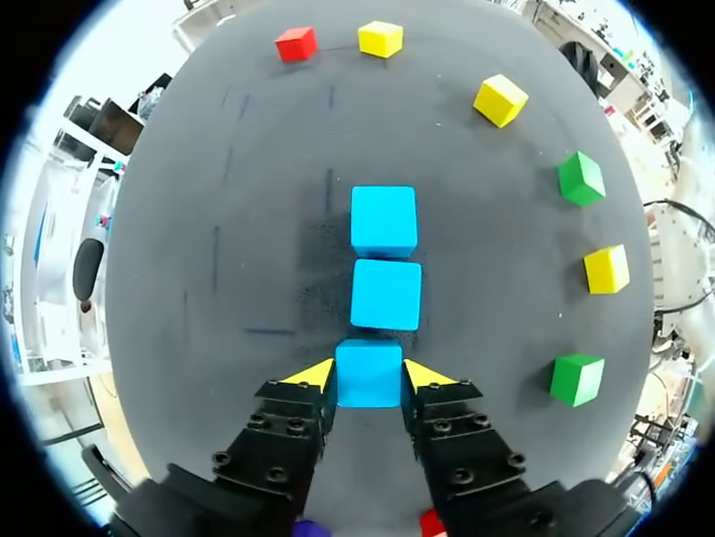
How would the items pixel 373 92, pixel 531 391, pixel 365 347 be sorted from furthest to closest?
pixel 373 92 → pixel 531 391 → pixel 365 347

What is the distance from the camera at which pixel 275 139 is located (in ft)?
0.48

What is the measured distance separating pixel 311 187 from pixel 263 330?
3.71 inches

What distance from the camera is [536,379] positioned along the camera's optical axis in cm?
12.0

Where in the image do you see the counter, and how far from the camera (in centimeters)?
(222, 223), 14.0 centimeters

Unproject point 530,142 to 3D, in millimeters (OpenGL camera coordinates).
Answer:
(134, 108, -138)

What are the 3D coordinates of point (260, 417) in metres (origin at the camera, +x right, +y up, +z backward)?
(-0.035, -0.047, -0.060)

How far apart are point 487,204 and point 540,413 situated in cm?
15.9

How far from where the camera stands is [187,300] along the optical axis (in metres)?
0.14

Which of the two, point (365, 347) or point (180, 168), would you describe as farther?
point (180, 168)

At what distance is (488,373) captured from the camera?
0.12m

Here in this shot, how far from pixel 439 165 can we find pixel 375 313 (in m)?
0.10

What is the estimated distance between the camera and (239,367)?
0.424 ft

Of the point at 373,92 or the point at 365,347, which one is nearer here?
the point at 365,347

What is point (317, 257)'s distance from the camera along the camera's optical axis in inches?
5.30

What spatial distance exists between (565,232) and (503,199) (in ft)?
0.20

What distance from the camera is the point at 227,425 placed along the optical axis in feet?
0.41

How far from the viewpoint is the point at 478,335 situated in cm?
12.6
